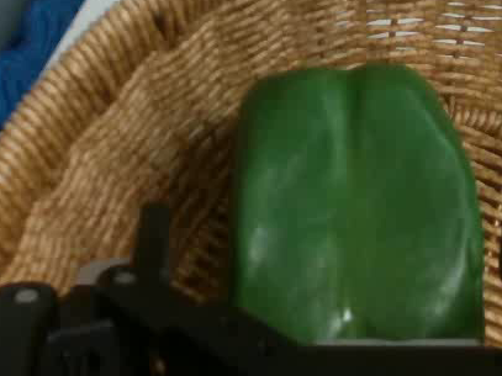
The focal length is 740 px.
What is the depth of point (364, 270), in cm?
17.0
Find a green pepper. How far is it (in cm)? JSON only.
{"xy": [357, 201], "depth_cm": 17.6}
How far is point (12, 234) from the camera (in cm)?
18.5
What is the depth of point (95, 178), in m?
0.212
